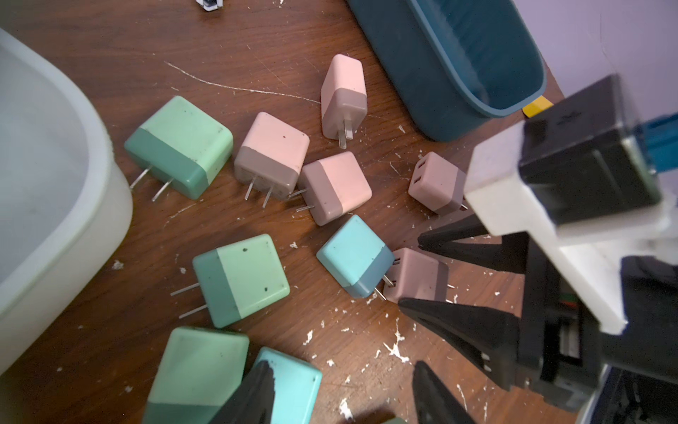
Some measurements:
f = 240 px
The point at <501, 15> or the point at <183, 171>, farther from camera? Tell me briefly.
=> I think the point at <501, 15>.
What's the as-the-crow-flies distance from the teal plug at <293, 382> to the point at <501, 15>? Tell me briefly.
=> 399 millimetres
What's the camera's distance to the teal plug at <293, 382>? Tell me briefly.
=> 138 millimetres from the camera.
What's the z-distance of the point at <496, 406> from the camera? Tell me briefly.
=> 224 millimetres, roughly.
depth of the point at <445, 390>
Tell me briefly.
=> 75 millimetres from the camera.
Given 90 millimetres, is the point at <322, 190> nearer the camera than that? (yes/no)
=> no
Along the viewing direction, how far away is the point at <390, 174>? Tell me briefly.
=> Maybe 232 millimetres.
